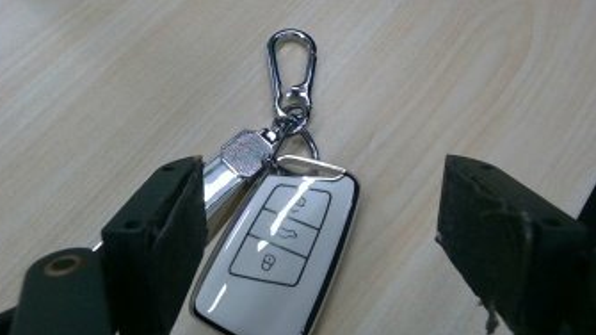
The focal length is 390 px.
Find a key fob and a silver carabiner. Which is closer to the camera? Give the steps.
Key fob: pixel (269, 273), depth: about 12.8 cm
Silver carabiner: pixel (292, 104), depth: about 16.3 cm
Compare the depths: 12.8 < 16.3
Closer to the camera: key fob
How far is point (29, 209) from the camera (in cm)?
15.0
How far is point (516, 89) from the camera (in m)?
0.169
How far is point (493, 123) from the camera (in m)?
0.163
